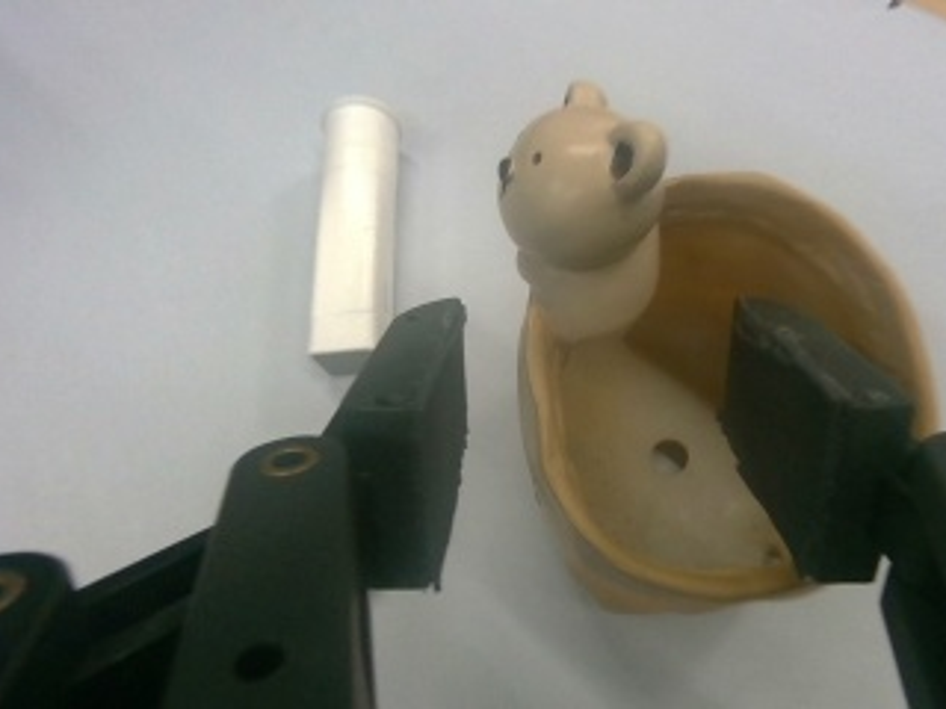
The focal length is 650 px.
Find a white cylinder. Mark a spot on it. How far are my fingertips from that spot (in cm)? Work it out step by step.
Where the fingertips would meet: at (602, 391), depth ≈ 11.2 cm
White cylinder: at (356, 276), depth ≈ 18.3 cm
Ahead = object depth - fingertip depth = 18.3 - 11.2 = 7.1 cm
Right of the fingertips ≈ -6.4 cm
Down from the fingertips ≈ -2.9 cm
Distance = √(ahead² + right² + down²) = √(7.1² + (-6.4)² + (-2.9)²) = 10.0 cm
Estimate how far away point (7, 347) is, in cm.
20.2
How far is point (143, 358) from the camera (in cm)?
19.8
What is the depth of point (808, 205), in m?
0.12
